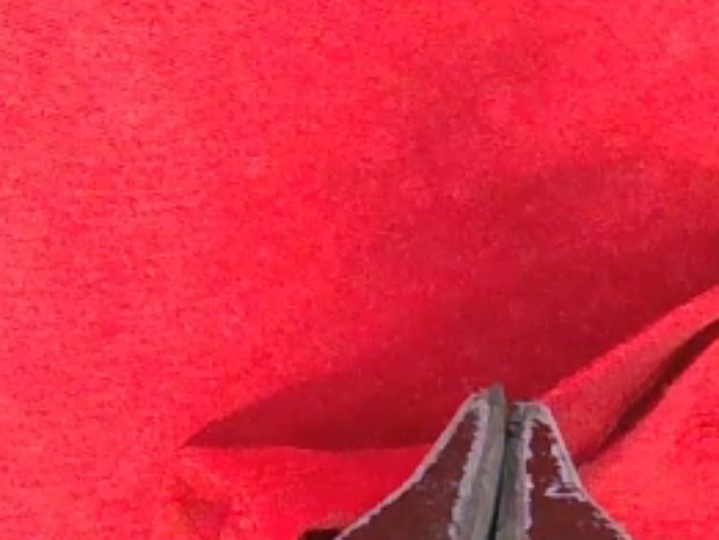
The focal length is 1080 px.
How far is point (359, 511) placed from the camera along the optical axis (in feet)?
0.616

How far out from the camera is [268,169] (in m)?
0.189

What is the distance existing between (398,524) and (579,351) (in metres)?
0.117

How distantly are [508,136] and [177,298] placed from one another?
2.55 inches

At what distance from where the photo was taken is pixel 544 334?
206 millimetres

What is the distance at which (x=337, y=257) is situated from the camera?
0.195m

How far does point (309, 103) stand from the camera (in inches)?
7.43

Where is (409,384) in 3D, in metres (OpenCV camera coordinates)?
(0.010, 0.021, 0.202)

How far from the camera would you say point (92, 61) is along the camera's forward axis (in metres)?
0.180

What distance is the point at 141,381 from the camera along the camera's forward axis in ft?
0.629

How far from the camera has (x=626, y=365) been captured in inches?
7.83

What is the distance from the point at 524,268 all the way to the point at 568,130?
27 millimetres

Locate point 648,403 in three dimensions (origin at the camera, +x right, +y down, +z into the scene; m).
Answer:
(0.056, 0.026, 0.202)

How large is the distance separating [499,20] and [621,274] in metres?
0.054

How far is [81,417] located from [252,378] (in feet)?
0.093

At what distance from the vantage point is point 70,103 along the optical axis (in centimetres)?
18.1

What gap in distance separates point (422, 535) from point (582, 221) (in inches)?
4.69

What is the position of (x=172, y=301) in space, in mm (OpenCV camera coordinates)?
(-31, 5, 190)
